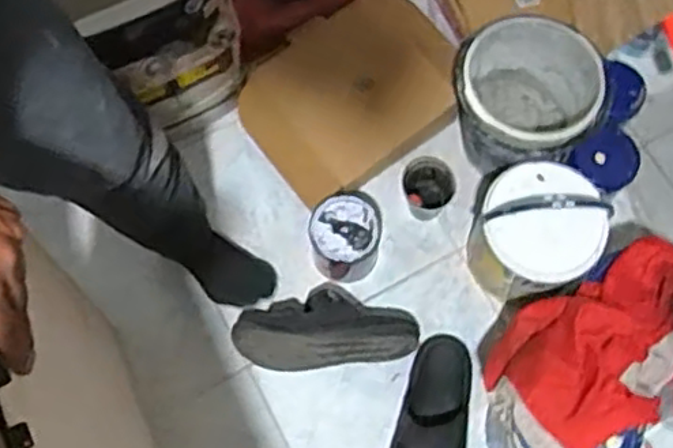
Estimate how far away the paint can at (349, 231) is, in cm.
128.9
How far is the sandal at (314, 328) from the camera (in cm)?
125.3
